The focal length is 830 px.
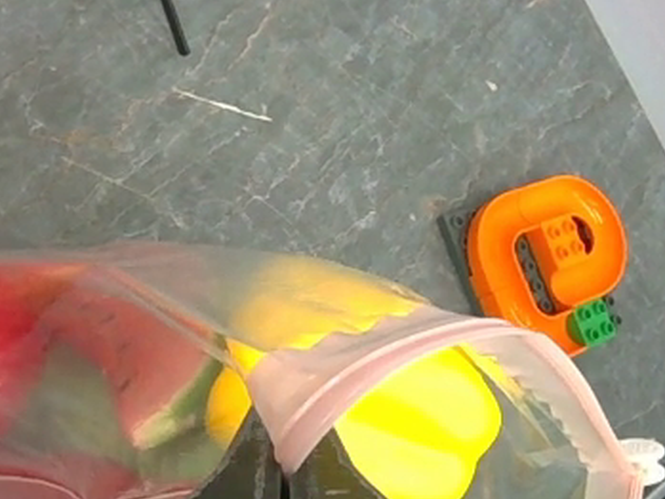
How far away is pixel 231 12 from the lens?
576 mm

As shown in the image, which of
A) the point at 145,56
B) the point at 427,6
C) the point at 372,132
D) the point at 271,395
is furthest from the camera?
the point at 427,6

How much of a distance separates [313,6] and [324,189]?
0.456 ft

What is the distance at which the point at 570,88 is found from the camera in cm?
71.0

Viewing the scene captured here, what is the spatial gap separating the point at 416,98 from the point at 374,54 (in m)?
0.045

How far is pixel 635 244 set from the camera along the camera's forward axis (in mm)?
697

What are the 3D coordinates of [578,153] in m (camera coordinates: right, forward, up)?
(0.201, 0.693, 0.078)

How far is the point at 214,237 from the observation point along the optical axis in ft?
1.714

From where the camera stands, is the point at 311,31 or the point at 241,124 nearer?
the point at 241,124

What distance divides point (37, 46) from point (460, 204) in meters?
0.312

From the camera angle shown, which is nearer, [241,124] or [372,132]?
[241,124]

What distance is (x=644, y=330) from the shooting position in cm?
67.5

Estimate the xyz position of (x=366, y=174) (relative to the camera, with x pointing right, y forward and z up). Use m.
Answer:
(0.023, 0.590, 0.052)

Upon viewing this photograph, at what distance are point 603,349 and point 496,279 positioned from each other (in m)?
0.129

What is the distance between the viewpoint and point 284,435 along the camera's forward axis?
11.7 centimetres

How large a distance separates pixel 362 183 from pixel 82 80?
0.654 ft

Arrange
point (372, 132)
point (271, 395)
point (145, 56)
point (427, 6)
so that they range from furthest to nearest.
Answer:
point (427, 6), point (372, 132), point (145, 56), point (271, 395)

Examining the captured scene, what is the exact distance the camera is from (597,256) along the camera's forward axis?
2.066 ft

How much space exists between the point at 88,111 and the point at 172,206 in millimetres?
77

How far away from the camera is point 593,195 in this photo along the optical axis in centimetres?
64.5

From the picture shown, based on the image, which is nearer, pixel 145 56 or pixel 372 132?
pixel 145 56

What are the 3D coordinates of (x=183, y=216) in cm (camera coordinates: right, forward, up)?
(-9.4, 51.8, 2.0)

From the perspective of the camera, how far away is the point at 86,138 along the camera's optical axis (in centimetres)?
50.3
